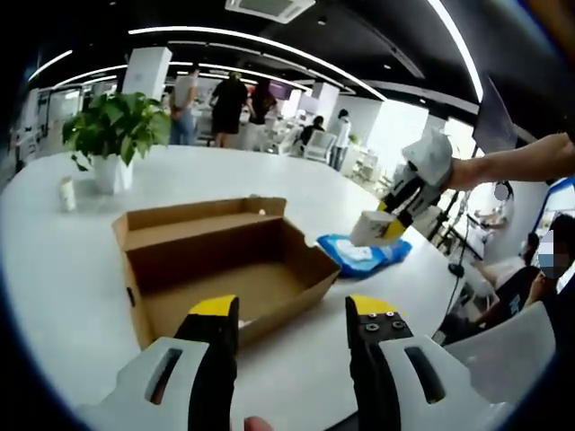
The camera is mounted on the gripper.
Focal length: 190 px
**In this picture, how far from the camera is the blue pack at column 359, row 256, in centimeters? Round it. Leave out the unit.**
41

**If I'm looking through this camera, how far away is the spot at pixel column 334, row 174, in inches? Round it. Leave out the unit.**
45

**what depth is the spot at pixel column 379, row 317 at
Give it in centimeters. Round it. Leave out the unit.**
8

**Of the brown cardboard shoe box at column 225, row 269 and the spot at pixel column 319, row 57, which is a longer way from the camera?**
spot at pixel column 319, row 57

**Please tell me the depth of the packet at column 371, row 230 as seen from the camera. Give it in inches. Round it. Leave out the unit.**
12

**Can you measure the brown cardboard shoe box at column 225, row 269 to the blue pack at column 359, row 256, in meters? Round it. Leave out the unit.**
0.29

